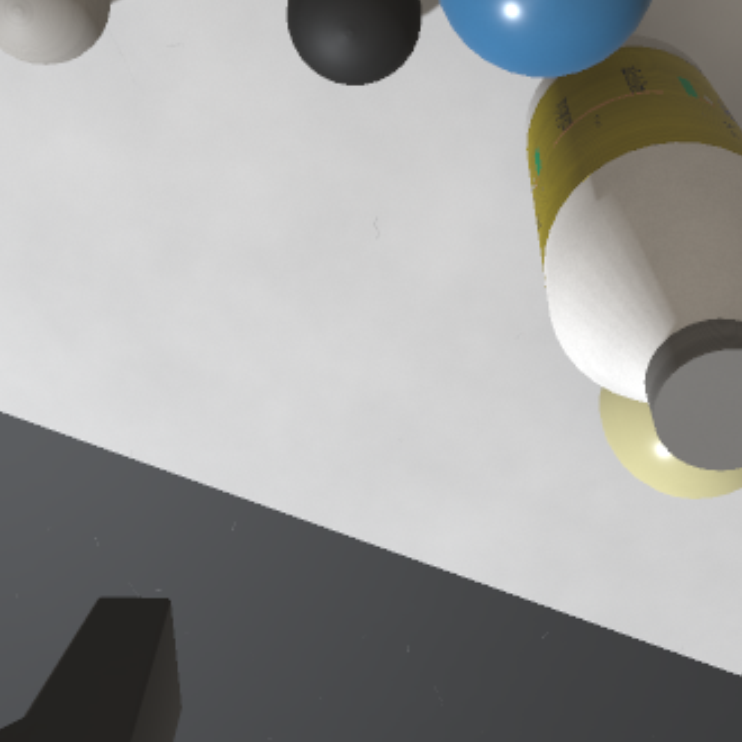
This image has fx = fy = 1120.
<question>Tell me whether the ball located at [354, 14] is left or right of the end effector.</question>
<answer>Left.</answer>
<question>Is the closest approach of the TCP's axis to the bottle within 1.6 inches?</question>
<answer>No.</answer>
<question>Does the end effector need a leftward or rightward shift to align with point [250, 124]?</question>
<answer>Left.</answer>
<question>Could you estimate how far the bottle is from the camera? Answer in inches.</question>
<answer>Roughly 10 inches.</answer>
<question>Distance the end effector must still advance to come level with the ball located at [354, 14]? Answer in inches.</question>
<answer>Roughly 11 inches.</answer>
